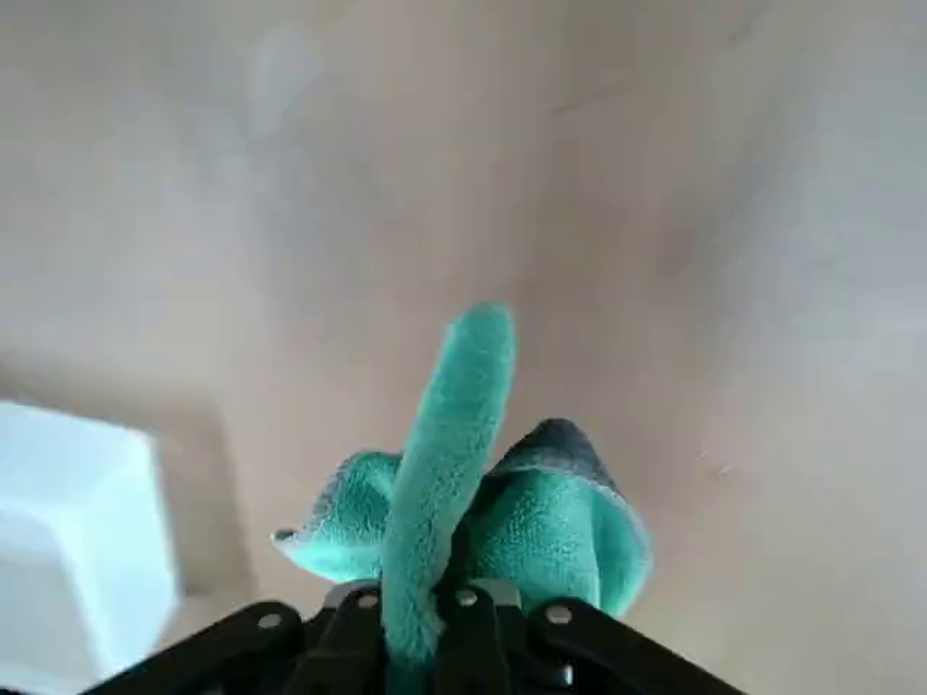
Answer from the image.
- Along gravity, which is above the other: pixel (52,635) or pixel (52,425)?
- Pixel (52,635)
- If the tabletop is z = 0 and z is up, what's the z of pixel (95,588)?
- 9.4 cm
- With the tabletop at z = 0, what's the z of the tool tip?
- 20.0 cm
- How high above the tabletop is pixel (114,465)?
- 4.3 cm
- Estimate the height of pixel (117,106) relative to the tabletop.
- 0.0 cm
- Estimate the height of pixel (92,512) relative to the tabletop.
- 8.1 cm
